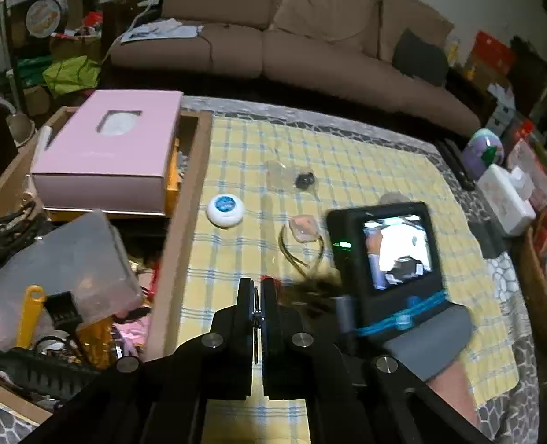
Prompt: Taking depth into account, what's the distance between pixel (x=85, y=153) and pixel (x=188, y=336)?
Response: ~19 cm

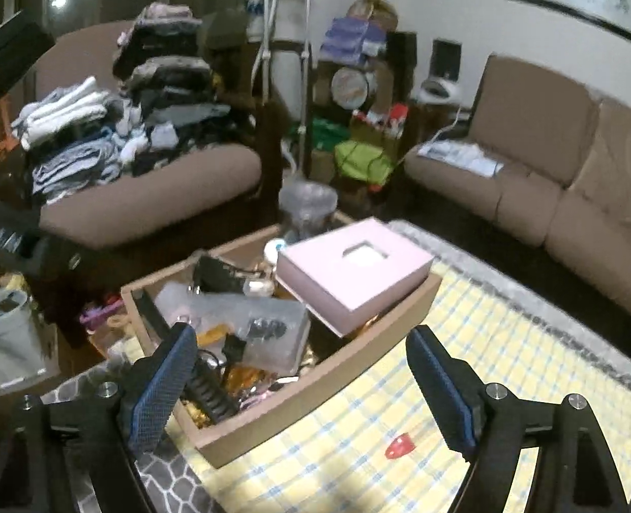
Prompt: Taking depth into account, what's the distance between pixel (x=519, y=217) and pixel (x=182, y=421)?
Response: ~106 cm

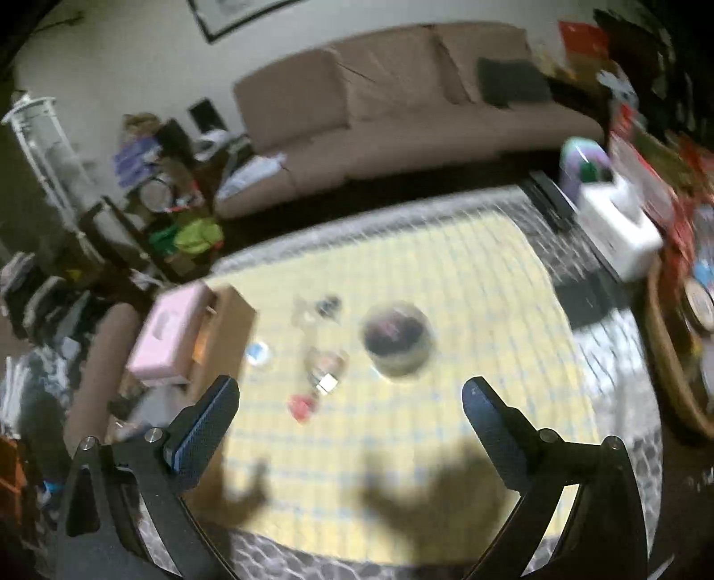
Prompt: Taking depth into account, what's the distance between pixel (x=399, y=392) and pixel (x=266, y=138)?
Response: ~157 cm

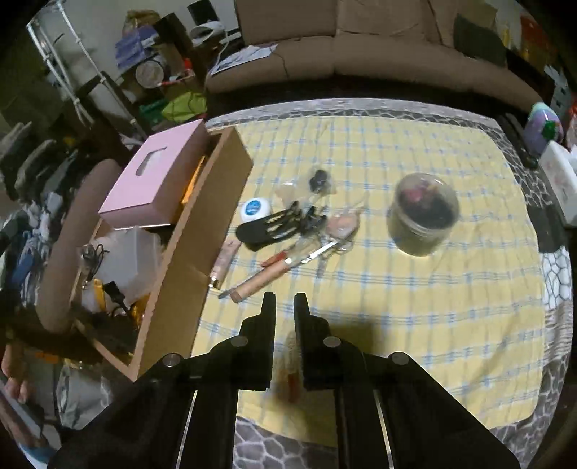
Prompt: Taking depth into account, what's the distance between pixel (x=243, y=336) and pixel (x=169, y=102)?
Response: ~148 cm

